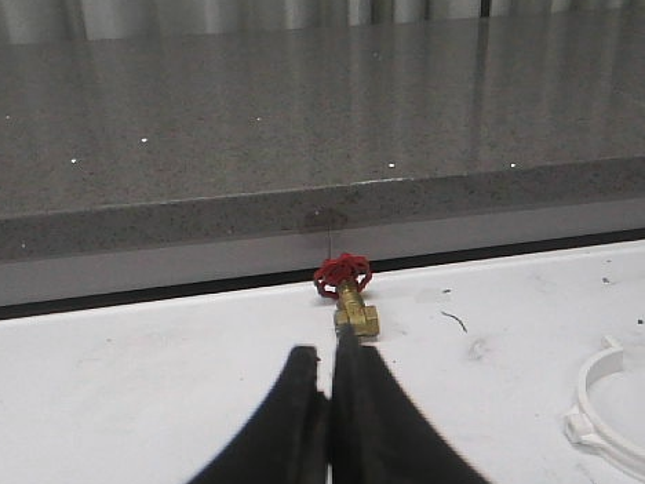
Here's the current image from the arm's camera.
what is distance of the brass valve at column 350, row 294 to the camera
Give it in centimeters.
56.4

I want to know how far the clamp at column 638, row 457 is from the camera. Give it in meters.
0.416

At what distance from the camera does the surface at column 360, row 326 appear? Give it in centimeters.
54.1

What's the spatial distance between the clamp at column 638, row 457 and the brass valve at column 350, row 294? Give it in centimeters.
24.3

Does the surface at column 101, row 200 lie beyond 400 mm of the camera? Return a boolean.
true

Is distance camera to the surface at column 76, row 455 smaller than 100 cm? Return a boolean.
true

